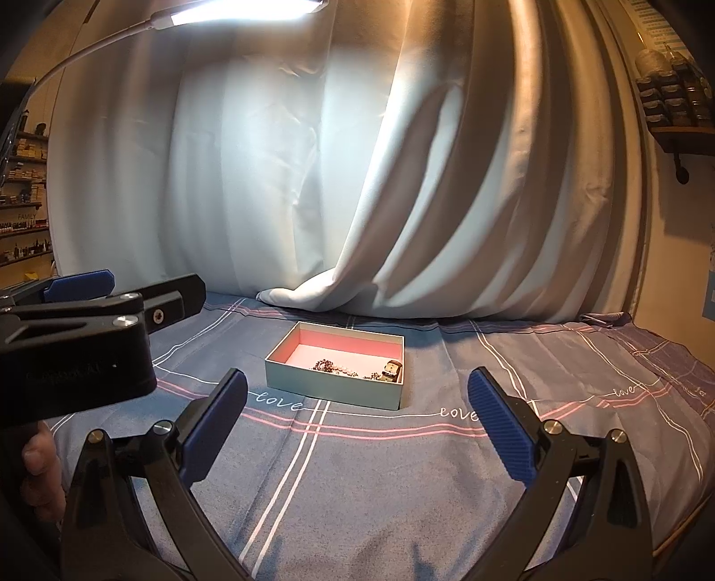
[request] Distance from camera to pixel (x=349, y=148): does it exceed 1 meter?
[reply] No
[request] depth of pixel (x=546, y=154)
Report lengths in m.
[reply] 0.459 meters
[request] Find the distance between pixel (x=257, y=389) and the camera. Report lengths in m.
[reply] 0.365 meters
